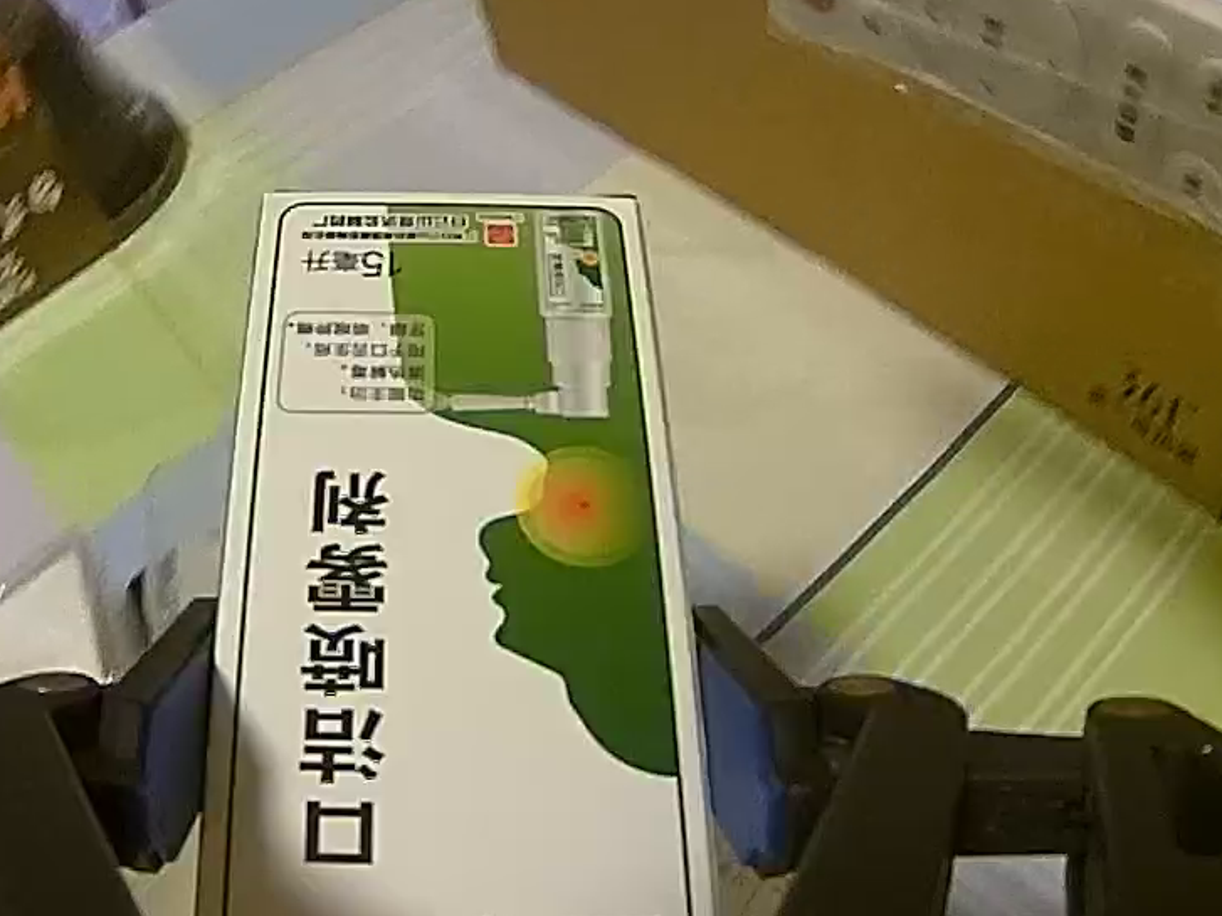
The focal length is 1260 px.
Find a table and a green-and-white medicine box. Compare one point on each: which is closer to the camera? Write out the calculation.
Table: at (1076, 528), depth ≈ 30.2 cm
Green-and-white medicine box: at (464, 579), depth ≈ 14.0 cm
Compare the depths: 14.0 < 30.2
Answer: green-and-white medicine box
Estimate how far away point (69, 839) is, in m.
0.077
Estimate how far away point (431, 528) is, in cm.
14.4
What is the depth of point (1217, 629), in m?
0.269
